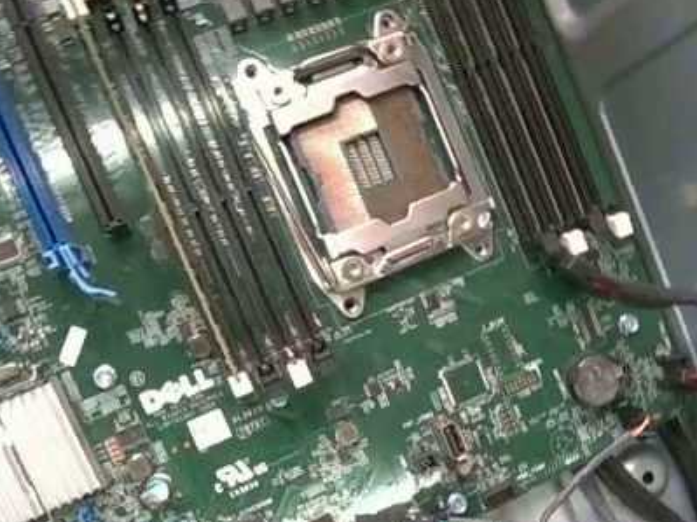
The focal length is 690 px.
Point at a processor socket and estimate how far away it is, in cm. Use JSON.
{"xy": [381, 192], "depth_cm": 26.2}
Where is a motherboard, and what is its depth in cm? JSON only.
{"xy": [210, 192], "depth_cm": 25.0}
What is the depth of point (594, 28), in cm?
25.8
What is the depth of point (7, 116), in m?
0.234
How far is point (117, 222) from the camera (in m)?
0.239
